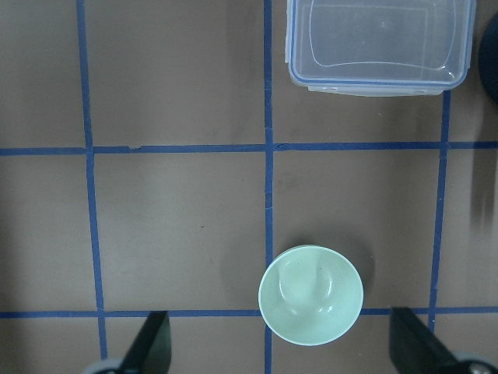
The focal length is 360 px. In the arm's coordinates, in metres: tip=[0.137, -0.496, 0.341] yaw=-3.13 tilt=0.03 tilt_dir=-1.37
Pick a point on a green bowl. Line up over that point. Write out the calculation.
Green bowl: pixel (310, 296)
Where the gripper would land: (261, 208)
Offset right in the image: about 0.067 m
Offset up in the image: about -0.129 m
Image right, in the arm's axes = (cos(yaw), sin(yaw)) = (cos(-3.13), sin(-3.13)) = (-1.000, -0.012)
Image up, in the arm's axes = (-sin(yaw), cos(yaw)) = (0.012, -1.000)
Move = offset right * image right + offset up * image up = 0.067 * (-1.000, -0.012) + (-0.129) * (0.012, -1.000) = (-0.069, 0.128) m
New position = tip + move = (0.137, -0.496) + (-0.069, 0.128) = (0.068, -0.368) m
Length of the move = sqrt((-0.069)^2 + 0.128^2) = 0.145 m
Lined up before the move (within 0.02 m)? 0.145 >= 0.02, so no
